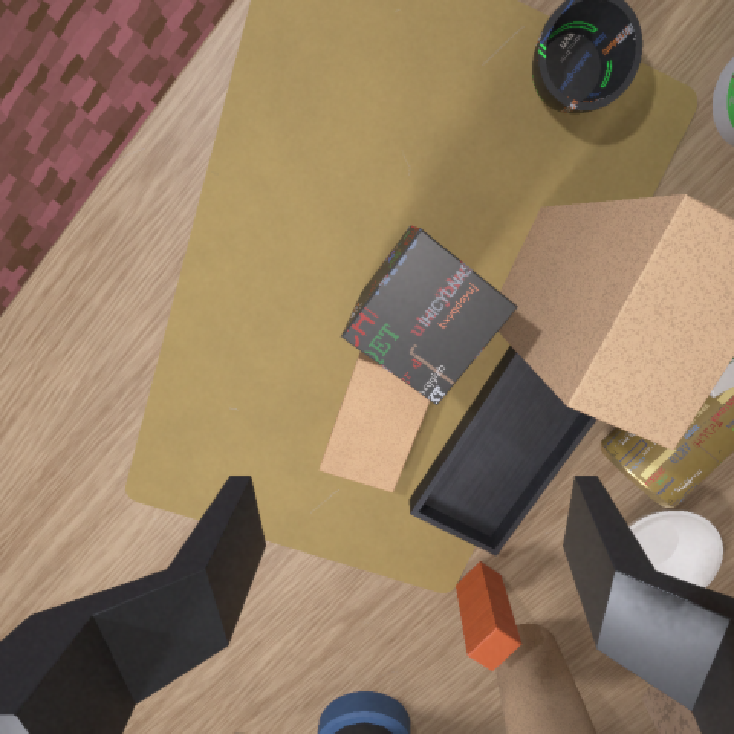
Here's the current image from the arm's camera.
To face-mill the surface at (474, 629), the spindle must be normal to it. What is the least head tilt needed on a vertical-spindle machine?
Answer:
90 degrees
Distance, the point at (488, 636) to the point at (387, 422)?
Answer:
6.7 inches
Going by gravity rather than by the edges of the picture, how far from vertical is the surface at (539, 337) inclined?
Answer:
0 degrees
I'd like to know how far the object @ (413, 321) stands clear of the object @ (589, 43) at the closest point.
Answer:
4.1 inches
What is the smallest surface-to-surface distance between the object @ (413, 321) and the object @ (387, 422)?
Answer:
1.0 inches
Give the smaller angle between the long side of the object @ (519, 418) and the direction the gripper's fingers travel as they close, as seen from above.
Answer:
59 degrees
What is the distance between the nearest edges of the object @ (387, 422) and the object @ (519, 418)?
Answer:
0.8 inches
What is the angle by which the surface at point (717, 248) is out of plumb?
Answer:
90 degrees
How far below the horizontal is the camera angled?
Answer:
73 degrees
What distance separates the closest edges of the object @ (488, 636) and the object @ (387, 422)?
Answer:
4.3 inches
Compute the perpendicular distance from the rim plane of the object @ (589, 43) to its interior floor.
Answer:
1.3 inches
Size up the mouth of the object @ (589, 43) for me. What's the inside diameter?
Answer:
2.0 inches
